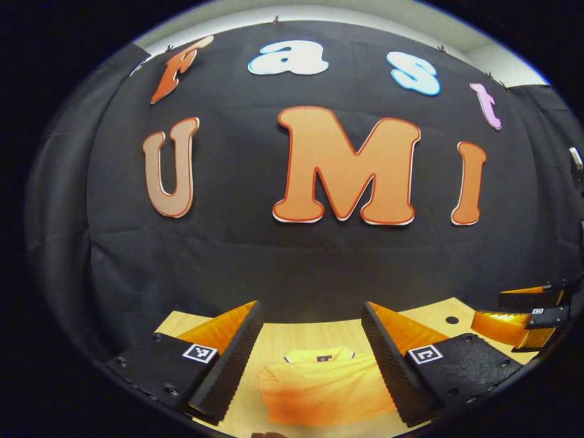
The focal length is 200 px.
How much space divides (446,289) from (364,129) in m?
0.712

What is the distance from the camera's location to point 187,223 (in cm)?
55.4

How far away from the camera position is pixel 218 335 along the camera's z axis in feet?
0.289

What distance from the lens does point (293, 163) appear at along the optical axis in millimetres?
480

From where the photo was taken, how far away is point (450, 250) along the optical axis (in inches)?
19.48

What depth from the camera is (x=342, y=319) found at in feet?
1.876

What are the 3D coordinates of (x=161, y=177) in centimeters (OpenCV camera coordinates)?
(-44.5, -16.0, 53.6)

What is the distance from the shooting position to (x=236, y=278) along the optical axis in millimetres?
567

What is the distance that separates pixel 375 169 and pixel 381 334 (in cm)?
46.2

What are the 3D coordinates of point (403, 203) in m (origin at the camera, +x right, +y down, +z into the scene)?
(0.300, -0.050, 0.466)

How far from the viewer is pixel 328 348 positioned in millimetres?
430

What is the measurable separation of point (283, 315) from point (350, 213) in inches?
17.08

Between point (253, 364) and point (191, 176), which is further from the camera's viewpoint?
point (191, 176)

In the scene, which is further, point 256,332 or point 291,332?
point 291,332

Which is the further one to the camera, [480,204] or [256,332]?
[480,204]

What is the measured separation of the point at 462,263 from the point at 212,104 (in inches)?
41.87

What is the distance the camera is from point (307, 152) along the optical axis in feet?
1.536
